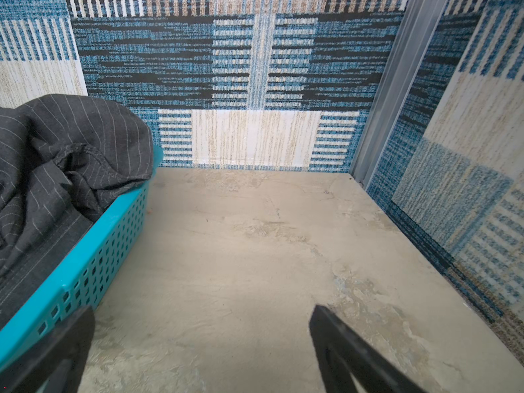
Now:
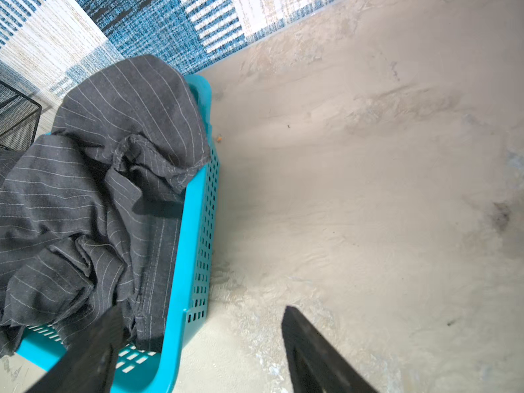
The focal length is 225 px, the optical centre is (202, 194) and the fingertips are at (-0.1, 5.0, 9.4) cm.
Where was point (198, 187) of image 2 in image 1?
[124, 203]
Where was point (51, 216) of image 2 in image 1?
out of view
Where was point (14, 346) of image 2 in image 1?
out of view
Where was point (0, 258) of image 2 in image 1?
out of view
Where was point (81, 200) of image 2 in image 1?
out of view
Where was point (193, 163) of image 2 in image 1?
[134, 176]
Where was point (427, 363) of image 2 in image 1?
out of view
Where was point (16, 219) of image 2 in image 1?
out of view
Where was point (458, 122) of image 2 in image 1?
[309, 250]
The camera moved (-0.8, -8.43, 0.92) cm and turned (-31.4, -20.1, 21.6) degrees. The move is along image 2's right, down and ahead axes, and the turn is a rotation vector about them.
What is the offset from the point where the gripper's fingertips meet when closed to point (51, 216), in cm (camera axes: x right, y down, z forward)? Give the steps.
Same point in image 1: out of view, so can't triangulate
Depth: about 21.7 cm
Right of the camera = (x - centre x) * depth / focal length = (51 - 202) * 21.7 / 225 = -14.6 cm
Down from the camera = (y - centre y) * depth / focal length = (216 - 194) * 21.7 / 225 = 2.1 cm
From the fingertips = (right, down, depth) - fingertips = (-14.6, 2.1, 21.7) - (-0.1, 5.0, 9.4) = (-14.5, -2.9, 12.3) cm
Between the fingers? no
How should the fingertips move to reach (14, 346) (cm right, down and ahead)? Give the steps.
Same point in image 1: out of view, so can't triangulate
Depth: about 21.4 cm
Right of the camera: about -18.0 cm
Down from the camera: about 13.7 cm
From the fingertips = (right, down, depth) - fingertips = (-18.0, 13.7, 21.4) - (-0.1, 5.0, 9.4) = (-17.9, 8.7, 12.0) cm
Between the fingers? no
